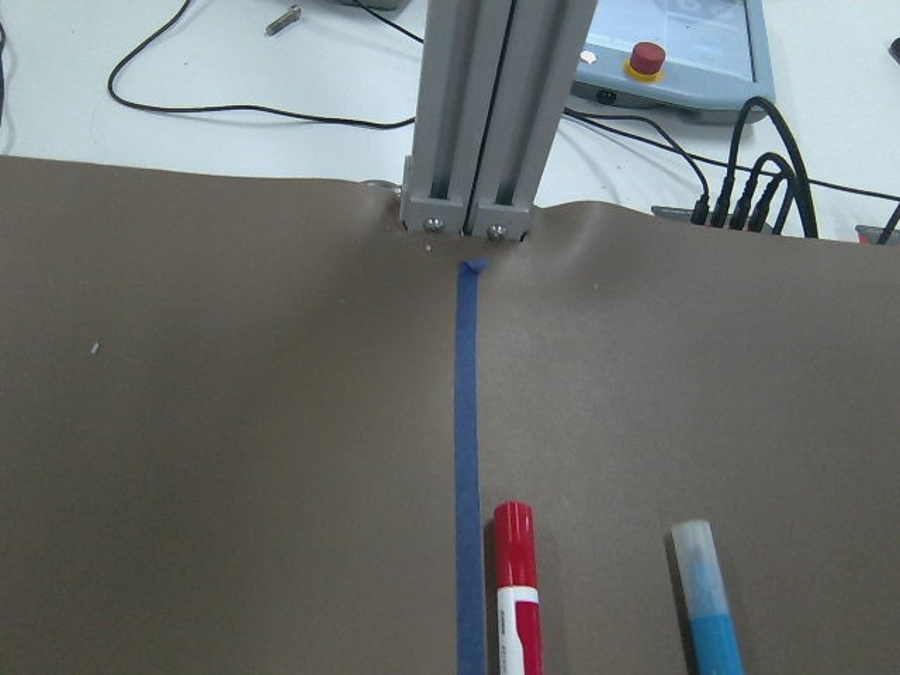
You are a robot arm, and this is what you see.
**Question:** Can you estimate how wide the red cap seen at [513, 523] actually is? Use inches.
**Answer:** 0.6

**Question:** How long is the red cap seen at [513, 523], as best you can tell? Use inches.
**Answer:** 1.2

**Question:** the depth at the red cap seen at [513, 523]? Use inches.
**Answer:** 10.1

